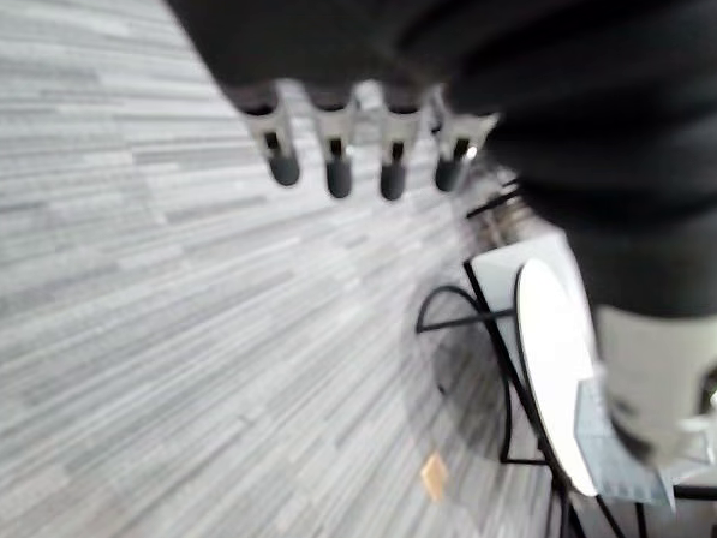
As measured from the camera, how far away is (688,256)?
0.082m

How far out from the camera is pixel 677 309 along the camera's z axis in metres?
0.094

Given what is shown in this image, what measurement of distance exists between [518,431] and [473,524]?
509 mm

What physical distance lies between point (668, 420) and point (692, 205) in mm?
106

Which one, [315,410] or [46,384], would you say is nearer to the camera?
[46,384]

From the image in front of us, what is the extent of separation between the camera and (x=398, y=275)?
1.080m

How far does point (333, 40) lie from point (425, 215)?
1.296 m

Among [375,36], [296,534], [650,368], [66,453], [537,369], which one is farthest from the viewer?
[537,369]

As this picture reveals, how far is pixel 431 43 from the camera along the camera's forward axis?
6.4 centimetres

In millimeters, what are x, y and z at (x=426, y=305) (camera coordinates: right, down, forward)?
(218, 116, 1141)

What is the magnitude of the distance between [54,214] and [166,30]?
1.436 ft

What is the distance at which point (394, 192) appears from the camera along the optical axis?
153mm

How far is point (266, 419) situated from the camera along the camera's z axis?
657mm

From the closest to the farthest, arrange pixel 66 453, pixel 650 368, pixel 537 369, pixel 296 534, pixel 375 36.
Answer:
pixel 375 36 → pixel 650 368 → pixel 66 453 → pixel 296 534 → pixel 537 369

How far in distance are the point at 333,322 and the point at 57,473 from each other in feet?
1.699

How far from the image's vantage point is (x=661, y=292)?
9.1cm

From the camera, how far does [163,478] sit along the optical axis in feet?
1.691

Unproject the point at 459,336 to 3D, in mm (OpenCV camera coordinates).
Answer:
(355, 238, 1256)

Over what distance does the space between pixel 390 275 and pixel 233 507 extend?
660 mm

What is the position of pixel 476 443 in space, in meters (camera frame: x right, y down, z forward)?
(0.380, 0.564, 1.147)

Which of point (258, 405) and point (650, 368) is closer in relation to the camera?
point (650, 368)

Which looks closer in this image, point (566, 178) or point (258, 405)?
point (566, 178)

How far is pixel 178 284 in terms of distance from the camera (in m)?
0.607
